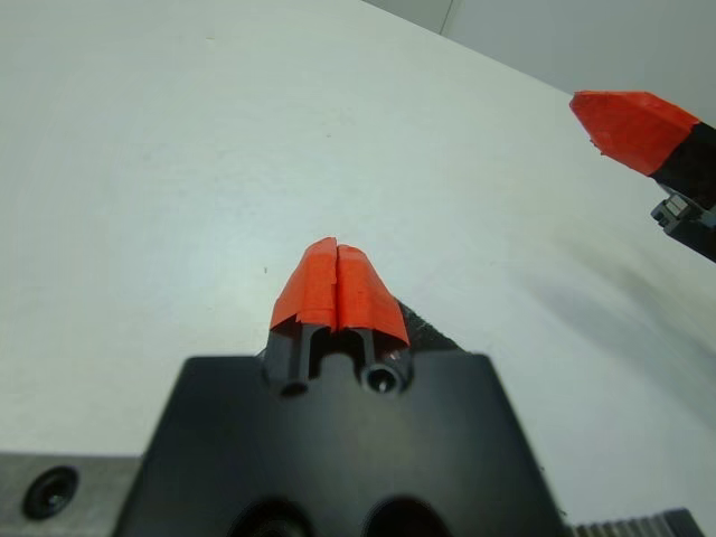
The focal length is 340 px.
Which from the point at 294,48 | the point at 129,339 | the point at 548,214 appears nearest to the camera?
the point at 129,339

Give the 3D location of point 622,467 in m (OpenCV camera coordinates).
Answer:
(0.122, 0.079, 0.140)

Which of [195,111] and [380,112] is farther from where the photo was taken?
[380,112]

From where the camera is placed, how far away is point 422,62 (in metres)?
0.505

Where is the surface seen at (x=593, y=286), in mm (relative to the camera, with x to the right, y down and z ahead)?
(172, 4, 224)

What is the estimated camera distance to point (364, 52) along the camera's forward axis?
1.518 ft

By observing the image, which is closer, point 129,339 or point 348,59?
point 129,339

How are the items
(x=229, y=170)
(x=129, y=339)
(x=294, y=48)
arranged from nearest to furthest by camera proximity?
(x=129, y=339)
(x=229, y=170)
(x=294, y=48)

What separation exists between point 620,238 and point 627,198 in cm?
10.4

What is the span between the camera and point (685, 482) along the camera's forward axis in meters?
0.141

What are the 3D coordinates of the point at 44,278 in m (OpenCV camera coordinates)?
(-0.115, -0.001, 0.131)

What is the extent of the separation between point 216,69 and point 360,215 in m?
0.215

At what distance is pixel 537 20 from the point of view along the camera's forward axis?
586mm

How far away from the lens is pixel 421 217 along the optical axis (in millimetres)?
225

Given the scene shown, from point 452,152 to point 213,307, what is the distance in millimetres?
265

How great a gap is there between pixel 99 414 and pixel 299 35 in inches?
19.74

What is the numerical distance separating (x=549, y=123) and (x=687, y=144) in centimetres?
38.2

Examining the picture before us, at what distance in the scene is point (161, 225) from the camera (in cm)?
16.4

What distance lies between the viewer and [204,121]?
0.781ft

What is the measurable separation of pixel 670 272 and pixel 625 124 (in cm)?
19.6

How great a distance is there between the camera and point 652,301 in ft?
0.758

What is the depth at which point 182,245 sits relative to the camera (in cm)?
15.9
